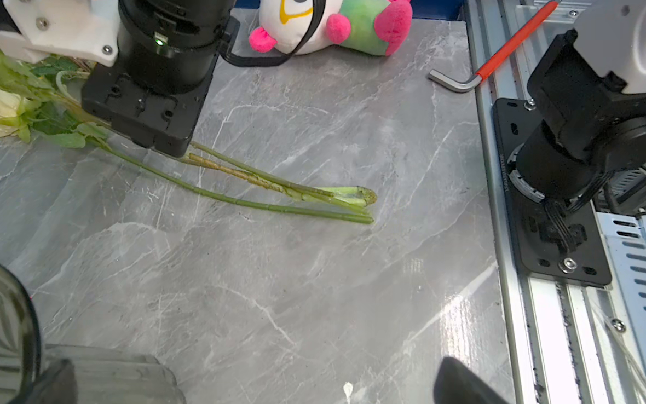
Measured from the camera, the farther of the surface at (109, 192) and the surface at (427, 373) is the surface at (109, 192).
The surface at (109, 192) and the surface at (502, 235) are 0.40m apart.
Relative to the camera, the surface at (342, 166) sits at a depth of 0.41m.
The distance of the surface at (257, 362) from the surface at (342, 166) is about 0.20m.
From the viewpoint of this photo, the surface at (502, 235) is 0.39m away.
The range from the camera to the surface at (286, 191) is 0.39m.
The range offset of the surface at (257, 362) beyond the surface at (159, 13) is 0.15m.
